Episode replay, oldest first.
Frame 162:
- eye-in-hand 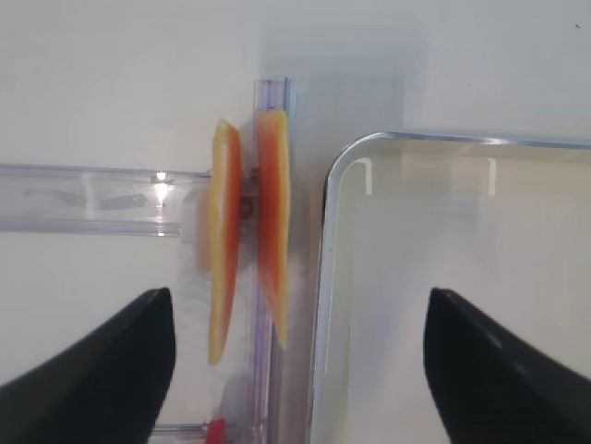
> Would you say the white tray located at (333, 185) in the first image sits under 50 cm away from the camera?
yes
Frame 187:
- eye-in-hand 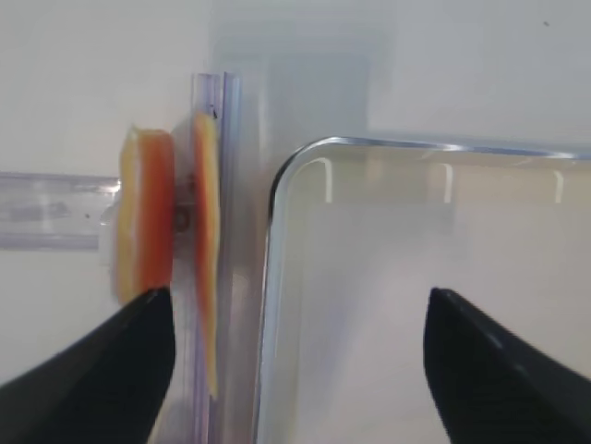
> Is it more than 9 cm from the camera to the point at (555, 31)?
yes
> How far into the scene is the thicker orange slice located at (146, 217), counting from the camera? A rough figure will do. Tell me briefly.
It's about 13 cm away.
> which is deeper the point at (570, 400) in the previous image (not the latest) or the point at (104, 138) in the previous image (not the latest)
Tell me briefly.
That would be the point at (104, 138) in the previous image (not the latest).
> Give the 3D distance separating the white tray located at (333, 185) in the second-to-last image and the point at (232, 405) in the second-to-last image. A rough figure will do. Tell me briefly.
The distance is about 14 cm.
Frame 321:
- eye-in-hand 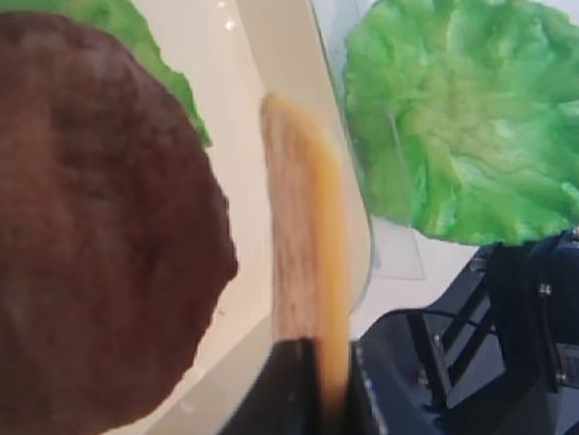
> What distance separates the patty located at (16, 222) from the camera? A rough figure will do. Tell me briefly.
14 cm or so.
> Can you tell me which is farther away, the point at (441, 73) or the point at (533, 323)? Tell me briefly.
The point at (533, 323), it's more distant.
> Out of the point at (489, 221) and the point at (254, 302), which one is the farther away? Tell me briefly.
The point at (489, 221) is deeper.
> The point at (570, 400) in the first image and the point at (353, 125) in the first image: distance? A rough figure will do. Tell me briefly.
That's roughly 19 cm.
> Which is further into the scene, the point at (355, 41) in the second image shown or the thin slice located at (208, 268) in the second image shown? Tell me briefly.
The point at (355, 41) in the second image shown, I'd say.
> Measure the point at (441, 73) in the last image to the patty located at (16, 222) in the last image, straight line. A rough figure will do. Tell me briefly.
Best guess: 19 cm.
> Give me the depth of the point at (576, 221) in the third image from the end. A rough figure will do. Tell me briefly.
Approximately 26 cm.
